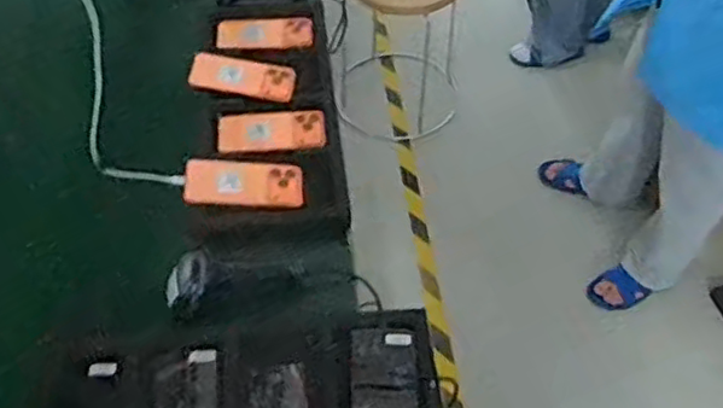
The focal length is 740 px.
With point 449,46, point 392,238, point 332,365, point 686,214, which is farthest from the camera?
point 449,46

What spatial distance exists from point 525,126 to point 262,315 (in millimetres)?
1494

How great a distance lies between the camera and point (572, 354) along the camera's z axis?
5.466 feet

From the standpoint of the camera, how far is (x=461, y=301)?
1757 mm

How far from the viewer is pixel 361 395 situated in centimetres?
87.4

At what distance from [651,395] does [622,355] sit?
0.10 metres

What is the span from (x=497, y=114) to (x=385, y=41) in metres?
0.46

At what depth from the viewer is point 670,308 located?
5.491 ft

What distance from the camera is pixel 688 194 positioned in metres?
1.56

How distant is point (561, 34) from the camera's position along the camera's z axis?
2.27 meters

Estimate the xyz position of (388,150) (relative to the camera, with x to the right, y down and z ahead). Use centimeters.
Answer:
(7.4, -15.1, 206.5)

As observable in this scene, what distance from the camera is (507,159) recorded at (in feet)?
7.23

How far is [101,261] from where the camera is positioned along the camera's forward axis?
0.95 m

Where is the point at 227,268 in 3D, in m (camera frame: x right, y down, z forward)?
(-0.169, 0.081, 0.944)

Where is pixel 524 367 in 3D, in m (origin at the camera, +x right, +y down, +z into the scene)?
(0.364, 0.364, 1.664)

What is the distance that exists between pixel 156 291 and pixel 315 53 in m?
0.51

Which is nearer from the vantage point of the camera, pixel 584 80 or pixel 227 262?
pixel 227 262

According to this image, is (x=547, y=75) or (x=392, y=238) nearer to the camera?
(x=392, y=238)

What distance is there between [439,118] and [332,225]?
121.7 cm

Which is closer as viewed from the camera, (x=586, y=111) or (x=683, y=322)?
(x=683, y=322)

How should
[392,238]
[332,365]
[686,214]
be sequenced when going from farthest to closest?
[392,238]
[686,214]
[332,365]

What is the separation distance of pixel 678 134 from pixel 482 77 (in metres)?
0.83

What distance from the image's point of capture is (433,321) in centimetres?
179.6
